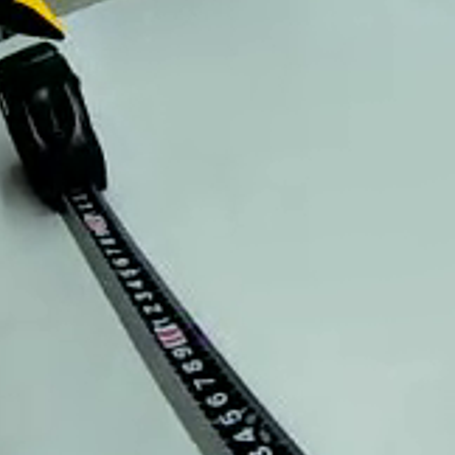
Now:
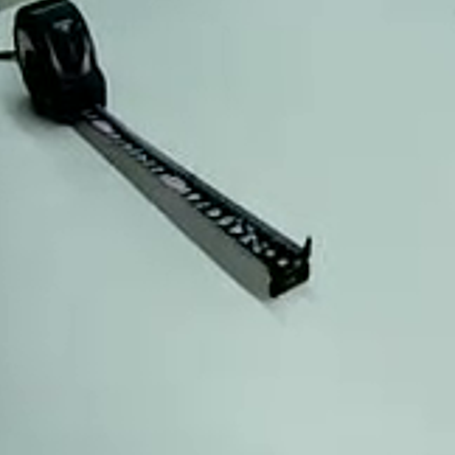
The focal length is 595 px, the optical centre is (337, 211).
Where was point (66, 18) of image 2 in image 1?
[45, 83]
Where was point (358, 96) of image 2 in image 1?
[416, 186]
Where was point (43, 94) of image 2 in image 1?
[30, 166]
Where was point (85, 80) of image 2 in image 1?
[73, 157]
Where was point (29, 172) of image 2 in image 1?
[1, 279]
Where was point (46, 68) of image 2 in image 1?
[27, 141]
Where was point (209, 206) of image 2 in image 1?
[201, 369]
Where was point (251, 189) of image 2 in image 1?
[261, 339]
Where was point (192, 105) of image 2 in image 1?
[203, 191]
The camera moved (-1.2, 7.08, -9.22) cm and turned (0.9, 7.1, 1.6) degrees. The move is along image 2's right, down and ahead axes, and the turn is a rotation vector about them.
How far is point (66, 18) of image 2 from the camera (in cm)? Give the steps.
Match in image 1: (45, 83)
Lens distortion: too large to triangulate
Estimated depth ~ 38.7 cm
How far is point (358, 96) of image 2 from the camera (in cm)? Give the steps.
Match in image 1: (416, 186)
Lens distortion: small
With the camera's turn undone = (416, 186) rotated by (-0.9, -7.1, -1.6) degrees = (341, 194)
Shift in y = 194 - 96 = 98 px
Pixels from centre = 194 - 211 = -17 px
Depth = (focal length * move down - pixels from centre * move ahead) / shift = (595 * 7.08 - (-17) * (-9.22)) / 98 = (4212.6 - 156.74) / 98 = 4055.86 / 98 = 41.4 cm
